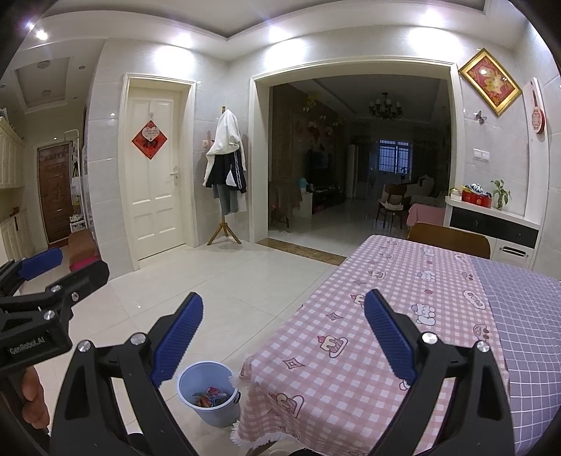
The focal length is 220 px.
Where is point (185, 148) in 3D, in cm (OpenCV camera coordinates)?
(-116.6, -104.4, 229.2)

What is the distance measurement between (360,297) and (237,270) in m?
1.760

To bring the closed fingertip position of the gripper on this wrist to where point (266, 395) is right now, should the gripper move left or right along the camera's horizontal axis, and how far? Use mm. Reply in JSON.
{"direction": "left", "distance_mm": 28}

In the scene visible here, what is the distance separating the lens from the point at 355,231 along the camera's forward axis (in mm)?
3453

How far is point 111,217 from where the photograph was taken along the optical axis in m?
1.686

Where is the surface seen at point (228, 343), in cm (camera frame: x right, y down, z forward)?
(-32.6, 65.9, 117.2)

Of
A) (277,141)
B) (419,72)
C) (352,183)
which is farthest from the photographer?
(352,183)

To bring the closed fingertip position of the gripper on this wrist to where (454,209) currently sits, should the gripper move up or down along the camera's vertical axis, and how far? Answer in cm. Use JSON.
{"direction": "up", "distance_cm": 22.0}

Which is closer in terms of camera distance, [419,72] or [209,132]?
[419,72]

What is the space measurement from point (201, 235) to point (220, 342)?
1832mm

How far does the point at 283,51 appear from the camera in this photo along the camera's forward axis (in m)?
1.827

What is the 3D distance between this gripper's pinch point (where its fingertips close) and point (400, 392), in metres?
0.268

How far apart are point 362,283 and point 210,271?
5.881 feet

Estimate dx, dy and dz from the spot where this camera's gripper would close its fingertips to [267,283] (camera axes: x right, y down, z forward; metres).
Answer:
(-0.135, 0.391, 1.755)

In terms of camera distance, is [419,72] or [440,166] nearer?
[419,72]

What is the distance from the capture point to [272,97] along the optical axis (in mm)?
2839

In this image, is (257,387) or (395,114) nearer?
(257,387)

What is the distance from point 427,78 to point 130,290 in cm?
454.4

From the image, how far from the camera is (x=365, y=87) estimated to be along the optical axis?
3082 mm

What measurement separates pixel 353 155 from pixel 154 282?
5.477 m

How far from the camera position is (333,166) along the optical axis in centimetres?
517.5

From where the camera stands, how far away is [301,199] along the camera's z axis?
333.2 centimetres

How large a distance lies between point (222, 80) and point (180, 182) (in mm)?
1497

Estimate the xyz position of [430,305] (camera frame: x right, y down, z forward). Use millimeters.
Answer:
(348, 166, 404)

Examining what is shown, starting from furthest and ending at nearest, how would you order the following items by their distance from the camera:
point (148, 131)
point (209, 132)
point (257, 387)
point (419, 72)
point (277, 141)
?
point (277, 141)
point (209, 132)
point (148, 131)
point (419, 72)
point (257, 387)

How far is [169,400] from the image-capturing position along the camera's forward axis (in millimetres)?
721

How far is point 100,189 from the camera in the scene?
152.0cm
